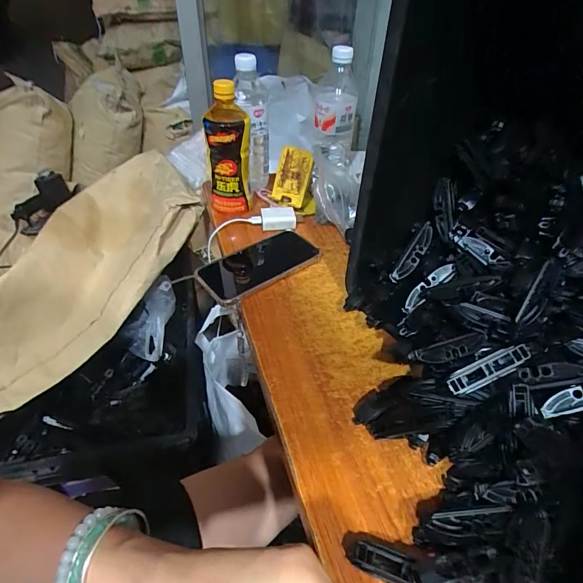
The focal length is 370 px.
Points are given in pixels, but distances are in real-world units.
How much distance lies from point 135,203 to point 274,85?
0.615m

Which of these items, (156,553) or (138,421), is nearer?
(156,553)

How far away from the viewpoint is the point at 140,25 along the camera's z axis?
1.578m

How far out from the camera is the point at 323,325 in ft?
1.492

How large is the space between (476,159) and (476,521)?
348mm

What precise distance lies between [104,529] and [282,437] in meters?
0.153

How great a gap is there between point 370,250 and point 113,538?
0.375m

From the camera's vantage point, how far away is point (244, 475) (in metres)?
0.491

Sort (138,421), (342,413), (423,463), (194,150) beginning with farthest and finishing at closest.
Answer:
(194,150), (138,421), (342,413), (423,463)

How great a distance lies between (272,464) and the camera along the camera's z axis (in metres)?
0.494

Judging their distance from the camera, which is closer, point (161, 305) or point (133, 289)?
point (133, 289)

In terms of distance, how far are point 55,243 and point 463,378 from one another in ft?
2.449

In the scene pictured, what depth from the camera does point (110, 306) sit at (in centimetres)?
70.6

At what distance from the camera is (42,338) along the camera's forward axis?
2.356 feet

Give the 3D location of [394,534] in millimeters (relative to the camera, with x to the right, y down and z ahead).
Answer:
(81, 190, 295)

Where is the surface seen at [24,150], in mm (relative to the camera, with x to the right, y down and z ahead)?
(-838, -442, 1182)

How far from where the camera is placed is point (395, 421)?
0.342 m

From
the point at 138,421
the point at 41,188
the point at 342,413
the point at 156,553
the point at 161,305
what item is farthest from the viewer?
the point at 41,188

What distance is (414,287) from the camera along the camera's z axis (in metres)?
0.422

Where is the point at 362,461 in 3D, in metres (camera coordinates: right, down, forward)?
(0.063, 0.151, 0.335)

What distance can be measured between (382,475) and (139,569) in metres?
0.198

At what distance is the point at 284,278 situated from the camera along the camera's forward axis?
50.9 cm

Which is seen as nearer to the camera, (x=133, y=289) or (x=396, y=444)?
(x=396, y=444)
